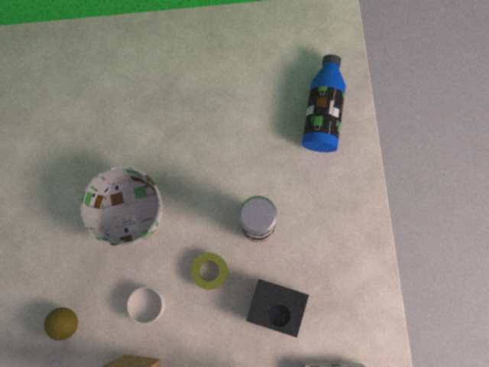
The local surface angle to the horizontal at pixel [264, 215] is 0 deg.
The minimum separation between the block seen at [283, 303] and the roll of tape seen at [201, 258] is 0.05 metres.
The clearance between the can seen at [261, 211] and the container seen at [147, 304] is 0.16 metres.
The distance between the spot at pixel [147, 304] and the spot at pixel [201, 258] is 0.11 metres.
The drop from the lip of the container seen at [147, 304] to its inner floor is 0.02 metres.
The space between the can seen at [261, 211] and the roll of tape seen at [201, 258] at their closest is 0.05 metres.
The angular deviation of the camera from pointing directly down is 12 deg.
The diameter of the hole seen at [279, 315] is 0.03 metres.
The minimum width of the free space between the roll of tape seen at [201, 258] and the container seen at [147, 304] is 0.05 metres.
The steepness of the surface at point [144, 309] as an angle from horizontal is 0 deg.
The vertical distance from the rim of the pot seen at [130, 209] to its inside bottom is 0.06 metres.
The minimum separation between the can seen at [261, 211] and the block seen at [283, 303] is 0.06 metres.
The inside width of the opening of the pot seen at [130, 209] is 0.11 metres.
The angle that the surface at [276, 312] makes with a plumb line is 90 deg.
